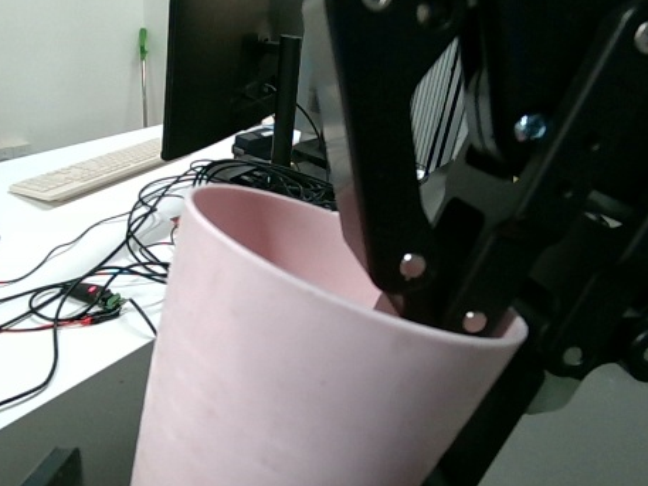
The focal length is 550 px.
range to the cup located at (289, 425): 100 mm
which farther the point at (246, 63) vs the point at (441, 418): the point at (246, 63)
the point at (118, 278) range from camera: 829 mm
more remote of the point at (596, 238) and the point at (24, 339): the point at (24, 339)
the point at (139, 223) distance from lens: 983 mm
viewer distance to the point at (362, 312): 91 mm
